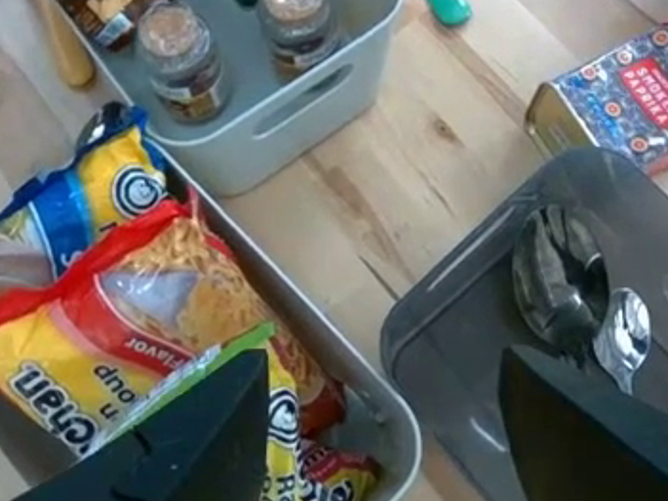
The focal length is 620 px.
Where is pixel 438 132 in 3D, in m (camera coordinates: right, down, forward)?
(0.059, -0.067, 0.355)

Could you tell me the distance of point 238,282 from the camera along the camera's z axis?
245 mm

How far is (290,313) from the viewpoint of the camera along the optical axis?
0.884ft

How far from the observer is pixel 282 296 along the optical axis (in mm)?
262

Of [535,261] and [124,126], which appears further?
[535,261]

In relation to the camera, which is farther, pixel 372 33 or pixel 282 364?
pixel 372 33

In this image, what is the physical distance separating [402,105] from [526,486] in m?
0.292

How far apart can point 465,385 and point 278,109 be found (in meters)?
0.166

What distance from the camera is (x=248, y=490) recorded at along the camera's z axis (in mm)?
87

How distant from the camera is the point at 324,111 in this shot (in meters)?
0.320

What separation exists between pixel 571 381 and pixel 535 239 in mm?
206

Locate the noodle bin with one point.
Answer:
(362,385)

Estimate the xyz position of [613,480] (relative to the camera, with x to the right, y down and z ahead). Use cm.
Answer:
(3.3, 2.7, 7.0)

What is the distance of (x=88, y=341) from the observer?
23.3 cm

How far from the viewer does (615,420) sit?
75mm

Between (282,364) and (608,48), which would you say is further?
(608,48)

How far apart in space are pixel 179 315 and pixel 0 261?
0.075 m

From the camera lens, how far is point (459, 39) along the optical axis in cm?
37.2
